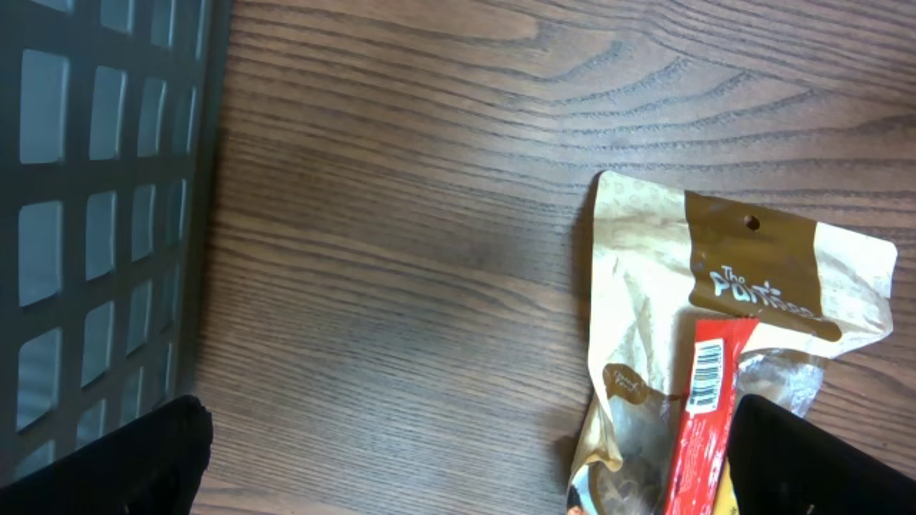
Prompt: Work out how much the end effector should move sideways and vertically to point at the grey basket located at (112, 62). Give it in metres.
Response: 0.100 m to the left; 0.065 m up

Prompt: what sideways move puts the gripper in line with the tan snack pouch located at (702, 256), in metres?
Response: 0.113 m to the right

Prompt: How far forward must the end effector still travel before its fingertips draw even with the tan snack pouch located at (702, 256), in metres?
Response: 0.123 m

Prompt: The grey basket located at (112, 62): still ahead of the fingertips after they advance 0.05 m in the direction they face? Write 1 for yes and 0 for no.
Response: 1

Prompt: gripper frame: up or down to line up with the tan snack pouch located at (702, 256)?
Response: down

